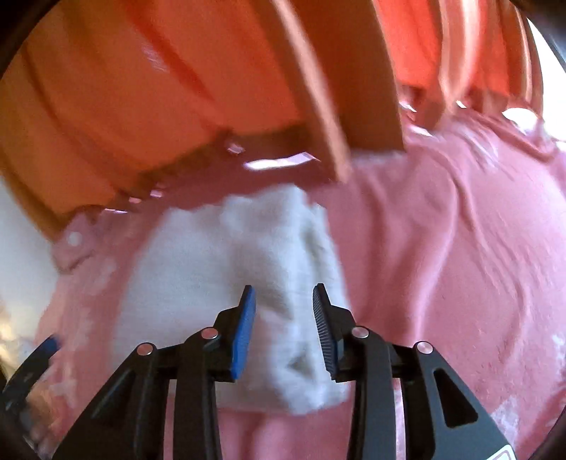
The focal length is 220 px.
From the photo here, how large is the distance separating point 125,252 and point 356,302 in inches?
17.34

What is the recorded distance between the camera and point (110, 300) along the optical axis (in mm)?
298

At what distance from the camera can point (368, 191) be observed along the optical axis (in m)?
0.292

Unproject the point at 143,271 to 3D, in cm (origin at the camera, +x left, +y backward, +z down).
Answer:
(15.8, -20.5, 4.0)

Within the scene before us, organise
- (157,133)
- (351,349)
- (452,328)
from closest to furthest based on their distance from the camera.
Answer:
(351,349) < (452,328) < (157,133)

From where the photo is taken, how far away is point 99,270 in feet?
1.159

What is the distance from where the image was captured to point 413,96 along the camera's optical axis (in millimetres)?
358

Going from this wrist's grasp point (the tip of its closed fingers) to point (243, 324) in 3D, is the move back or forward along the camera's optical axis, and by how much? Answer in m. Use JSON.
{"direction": "back", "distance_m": 0.038}

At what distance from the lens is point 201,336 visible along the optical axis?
78 millimetres

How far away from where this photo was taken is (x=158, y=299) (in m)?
0.184

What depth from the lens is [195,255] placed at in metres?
0.208

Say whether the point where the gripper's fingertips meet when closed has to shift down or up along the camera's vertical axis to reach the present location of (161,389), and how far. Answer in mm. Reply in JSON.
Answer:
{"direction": "down", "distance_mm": 20}

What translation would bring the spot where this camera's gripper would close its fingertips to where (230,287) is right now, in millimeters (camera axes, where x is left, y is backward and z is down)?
(47, -52, 8)

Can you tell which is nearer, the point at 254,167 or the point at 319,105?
the point at 319,105

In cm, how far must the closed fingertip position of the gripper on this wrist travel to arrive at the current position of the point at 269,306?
3.8

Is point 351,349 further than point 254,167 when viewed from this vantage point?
No

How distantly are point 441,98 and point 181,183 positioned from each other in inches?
23.54

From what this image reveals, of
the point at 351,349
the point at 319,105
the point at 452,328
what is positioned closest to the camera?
the point at 351,349

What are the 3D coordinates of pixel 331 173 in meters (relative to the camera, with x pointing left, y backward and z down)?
(-0.074, -0.324, -0.095)

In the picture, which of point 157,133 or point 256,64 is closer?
point 256,64

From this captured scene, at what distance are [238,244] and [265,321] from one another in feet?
0.253

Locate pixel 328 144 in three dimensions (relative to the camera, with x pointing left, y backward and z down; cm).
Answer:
(-6.3, -28.3, -12.8)

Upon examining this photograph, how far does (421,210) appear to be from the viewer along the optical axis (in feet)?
0.802

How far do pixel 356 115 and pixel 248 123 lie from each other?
190 mm

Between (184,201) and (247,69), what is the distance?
0.942 feet

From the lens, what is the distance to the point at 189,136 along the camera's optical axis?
398 millimetres

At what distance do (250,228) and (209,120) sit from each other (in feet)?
0.992
